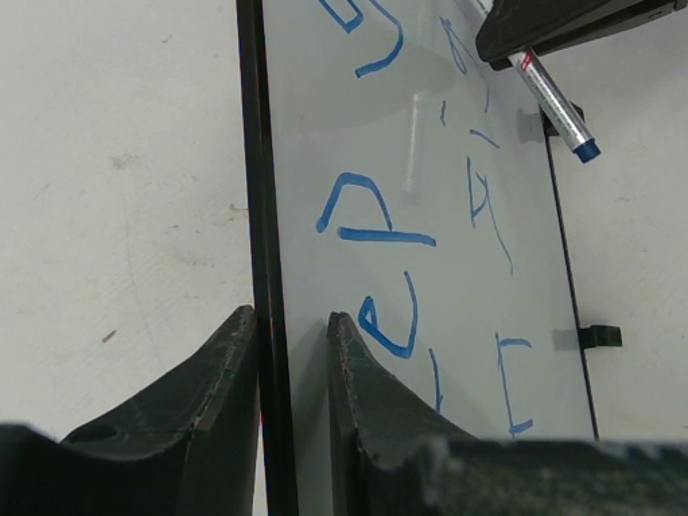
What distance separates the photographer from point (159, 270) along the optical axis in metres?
0.409

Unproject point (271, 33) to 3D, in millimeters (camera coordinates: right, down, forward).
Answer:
(-20, -60, 155)

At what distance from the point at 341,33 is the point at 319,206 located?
6.4 centimetres

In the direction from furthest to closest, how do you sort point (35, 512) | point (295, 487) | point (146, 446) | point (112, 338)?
1. point (112, 338)
2. point (295, 487)
3. point (146, 446)
4. point (35, 512)

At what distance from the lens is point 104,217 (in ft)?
1.370

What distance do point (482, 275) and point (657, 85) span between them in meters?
0.266

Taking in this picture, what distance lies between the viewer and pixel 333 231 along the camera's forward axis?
16.4cm

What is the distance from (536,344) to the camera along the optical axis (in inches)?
12.23

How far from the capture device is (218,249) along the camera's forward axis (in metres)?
0.411

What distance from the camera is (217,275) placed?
40.7 centimetres

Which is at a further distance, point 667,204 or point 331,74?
point 667,204

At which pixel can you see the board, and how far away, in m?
(380, 130), 0.199 m

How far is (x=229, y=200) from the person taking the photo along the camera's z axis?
417mm

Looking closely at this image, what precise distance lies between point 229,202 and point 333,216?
10.44 inches

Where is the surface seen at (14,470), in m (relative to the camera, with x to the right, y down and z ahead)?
(-0.019, 0.012, 0.032)

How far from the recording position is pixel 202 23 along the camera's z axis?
44.5cm

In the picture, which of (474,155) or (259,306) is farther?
(474,155)

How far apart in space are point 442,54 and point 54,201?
1.006 feet
